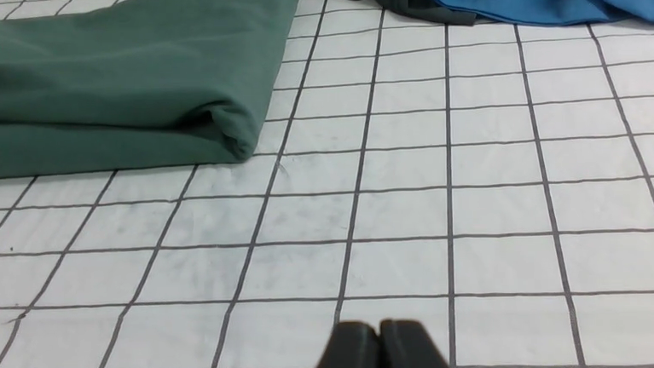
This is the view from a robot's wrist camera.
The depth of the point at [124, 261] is 37.8 cm.
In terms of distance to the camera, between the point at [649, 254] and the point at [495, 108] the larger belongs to the point at [495, 108].
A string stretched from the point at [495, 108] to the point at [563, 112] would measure 3.8 cm.
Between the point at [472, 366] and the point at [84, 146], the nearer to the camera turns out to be the point at [472, 366].
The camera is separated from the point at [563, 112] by 43.5 cm.
